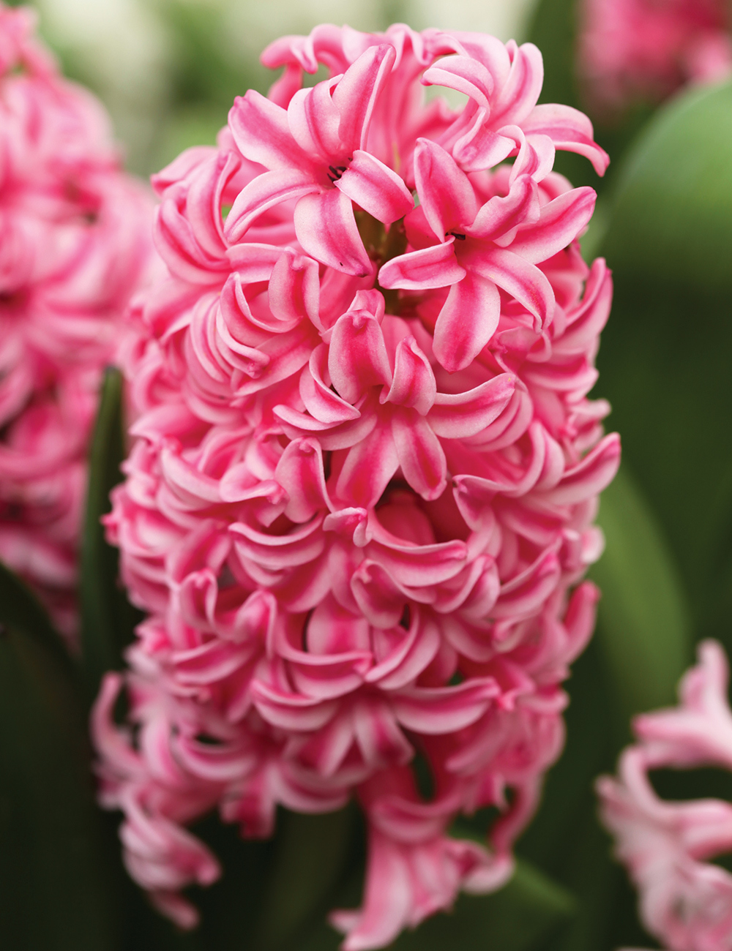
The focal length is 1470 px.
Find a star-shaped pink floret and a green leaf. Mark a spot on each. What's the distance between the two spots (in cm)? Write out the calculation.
Star-shaped pink floret: pixel (482, 251), depth ≈ 24.4 cm
Green leaf: pixel (96, 551), depth ≈ 31.4 cm
Difference across the image ≈ 9.4 cm
Depth difference = 31.4 - 24.4 = 7.0 cm
Total distance = sqrt(difference across the image^2 + depth difference^2) = sqrt(9.4^2 + 7.0^2) = 11.7 cm
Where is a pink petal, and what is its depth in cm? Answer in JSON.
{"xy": [361, 94], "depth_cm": 23.9}
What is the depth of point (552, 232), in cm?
24.4
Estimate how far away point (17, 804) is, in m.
0.298
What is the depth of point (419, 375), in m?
0.240
